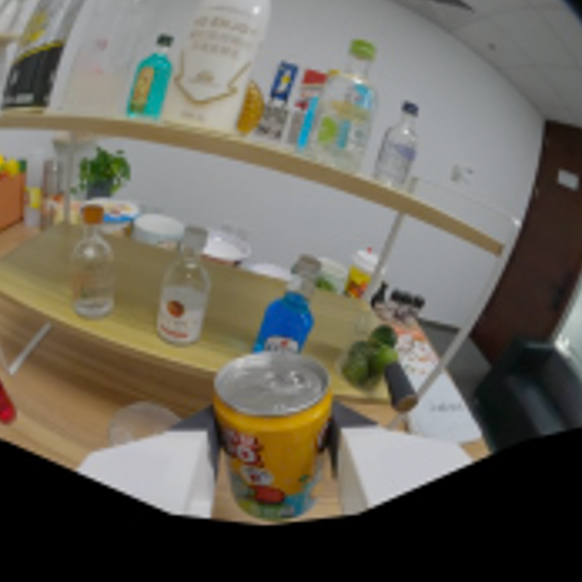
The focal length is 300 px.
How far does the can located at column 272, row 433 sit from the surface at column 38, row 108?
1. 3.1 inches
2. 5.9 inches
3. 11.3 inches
3. 11.3 inches
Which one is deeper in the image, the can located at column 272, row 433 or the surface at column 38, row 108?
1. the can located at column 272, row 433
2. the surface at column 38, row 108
2. the surface at column 38, row 108
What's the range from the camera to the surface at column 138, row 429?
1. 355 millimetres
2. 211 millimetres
2. 211 millimetres
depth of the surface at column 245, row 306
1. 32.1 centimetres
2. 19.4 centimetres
1. 32.1 centimetres
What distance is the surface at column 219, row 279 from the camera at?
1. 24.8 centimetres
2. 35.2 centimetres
2. 35.2 centimetres
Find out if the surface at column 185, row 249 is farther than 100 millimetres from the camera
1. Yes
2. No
1. Yes
